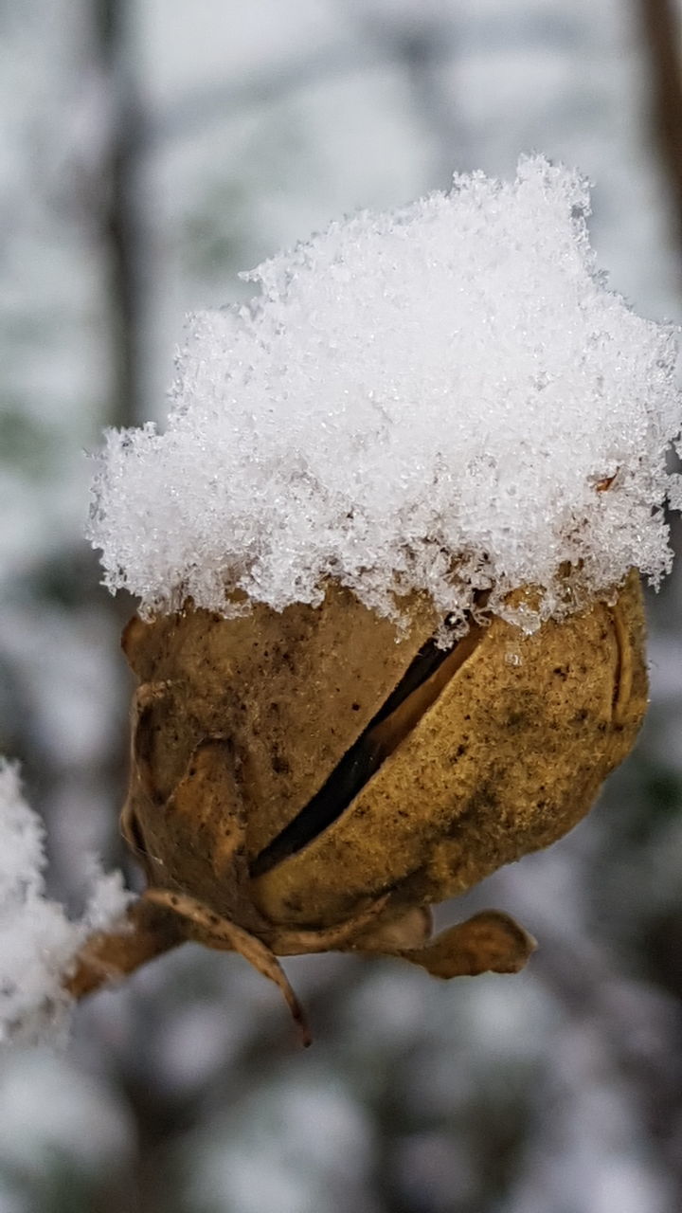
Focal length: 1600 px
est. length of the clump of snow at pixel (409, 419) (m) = 0.020
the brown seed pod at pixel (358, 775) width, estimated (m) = 0.018
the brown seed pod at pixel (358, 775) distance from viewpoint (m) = 0.054
